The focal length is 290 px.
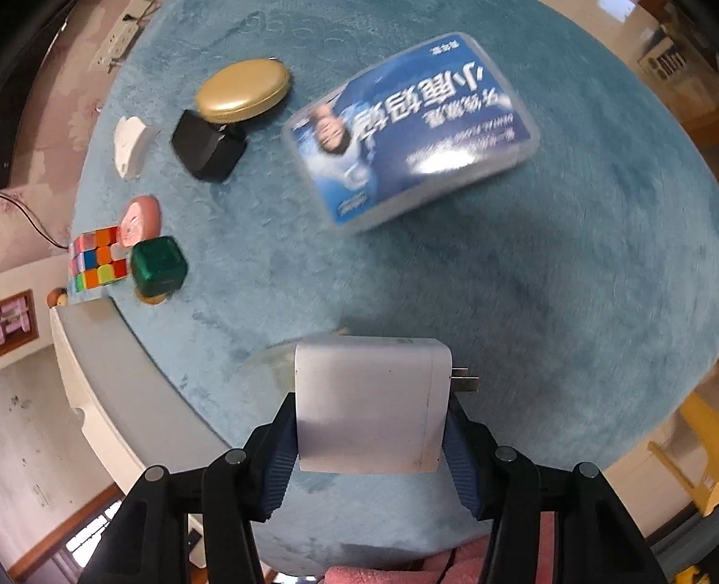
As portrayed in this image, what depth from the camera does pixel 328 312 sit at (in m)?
0.158

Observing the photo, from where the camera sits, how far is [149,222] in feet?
0.615

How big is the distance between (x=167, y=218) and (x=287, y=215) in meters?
0.124

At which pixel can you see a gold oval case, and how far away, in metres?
(243, 88), 0.119 metres

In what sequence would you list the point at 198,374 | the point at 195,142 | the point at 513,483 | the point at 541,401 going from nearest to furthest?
1. the point at 513,483
2. the point at 541,401
3. the point at 195,142
4. the point at 198,374

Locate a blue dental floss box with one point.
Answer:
(410, 129)

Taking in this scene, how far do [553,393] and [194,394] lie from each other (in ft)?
0.919

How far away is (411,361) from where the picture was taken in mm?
94

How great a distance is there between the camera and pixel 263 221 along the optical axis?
0.533ft

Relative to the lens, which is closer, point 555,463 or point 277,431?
point 277,431

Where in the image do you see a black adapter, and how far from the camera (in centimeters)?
(207, 146), 14.2 centimeters

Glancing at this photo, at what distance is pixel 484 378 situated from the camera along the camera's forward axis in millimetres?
133

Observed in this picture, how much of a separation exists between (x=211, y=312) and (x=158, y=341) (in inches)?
4.14

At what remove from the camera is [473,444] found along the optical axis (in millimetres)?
74

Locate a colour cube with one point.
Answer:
(99, 265)

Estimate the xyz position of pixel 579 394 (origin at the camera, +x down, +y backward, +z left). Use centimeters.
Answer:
(5.0, -11.4, -11.4)

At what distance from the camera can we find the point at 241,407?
20.5 cm

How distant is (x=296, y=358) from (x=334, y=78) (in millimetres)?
143

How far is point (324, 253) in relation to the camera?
5.99 inches

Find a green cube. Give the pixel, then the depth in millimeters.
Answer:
[157, 267], 167 millimeters

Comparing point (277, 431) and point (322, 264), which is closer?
point (277, 431)

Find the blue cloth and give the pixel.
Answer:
(557, 271)

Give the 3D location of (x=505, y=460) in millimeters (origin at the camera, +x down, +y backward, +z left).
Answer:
(46, -64, -40)
